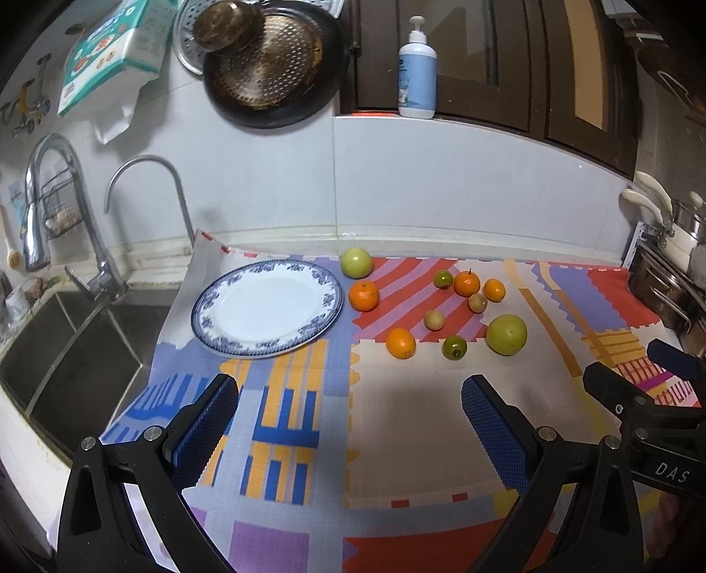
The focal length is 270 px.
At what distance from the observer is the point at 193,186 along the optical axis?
1.310 ft

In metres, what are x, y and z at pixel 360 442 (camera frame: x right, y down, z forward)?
(0.009, 0.125, 0.214)

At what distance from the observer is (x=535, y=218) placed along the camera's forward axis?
407 millimetres

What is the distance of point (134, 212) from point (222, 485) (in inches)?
21.83

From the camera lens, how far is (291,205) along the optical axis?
1.399 ft

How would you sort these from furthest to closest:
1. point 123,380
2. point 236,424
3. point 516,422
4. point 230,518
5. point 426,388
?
point 123,380 → point 426,388 → point 236,424 → point 230,518 → point 516,422

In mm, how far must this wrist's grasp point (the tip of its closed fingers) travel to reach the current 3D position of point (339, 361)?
163

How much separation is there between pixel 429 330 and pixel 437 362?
5.2 centimetres

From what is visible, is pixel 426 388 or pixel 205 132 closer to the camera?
pixel 426 388

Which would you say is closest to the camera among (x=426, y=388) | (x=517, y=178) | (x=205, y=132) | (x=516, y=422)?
(x=516, y=422)

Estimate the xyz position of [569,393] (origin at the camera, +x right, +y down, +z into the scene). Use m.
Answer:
(0.259, 0.111, 0.227)

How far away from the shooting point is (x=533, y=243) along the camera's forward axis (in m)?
0.431

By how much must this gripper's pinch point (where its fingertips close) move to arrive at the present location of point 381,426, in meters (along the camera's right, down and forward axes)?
(0.028, 0.080, 0.096)

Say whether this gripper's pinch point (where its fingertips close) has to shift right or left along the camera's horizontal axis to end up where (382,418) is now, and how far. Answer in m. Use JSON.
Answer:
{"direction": "right", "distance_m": 0.030}

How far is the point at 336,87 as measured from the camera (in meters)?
0.300

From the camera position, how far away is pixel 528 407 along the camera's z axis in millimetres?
224

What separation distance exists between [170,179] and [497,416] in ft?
1.836

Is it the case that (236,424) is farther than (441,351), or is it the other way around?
(441,351)

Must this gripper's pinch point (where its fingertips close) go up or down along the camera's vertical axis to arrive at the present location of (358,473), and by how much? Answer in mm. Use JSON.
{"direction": "down", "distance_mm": 109}

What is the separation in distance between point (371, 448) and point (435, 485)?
66mm

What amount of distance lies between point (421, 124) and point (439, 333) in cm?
30.4

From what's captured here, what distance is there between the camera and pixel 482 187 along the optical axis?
1.266 ft

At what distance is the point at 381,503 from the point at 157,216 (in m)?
0.593

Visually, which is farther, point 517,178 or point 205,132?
point 517,178

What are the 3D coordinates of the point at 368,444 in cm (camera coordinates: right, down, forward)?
(1.6, 12.7, 21.3)

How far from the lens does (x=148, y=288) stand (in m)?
0.447

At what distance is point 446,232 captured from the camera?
1.448 ft
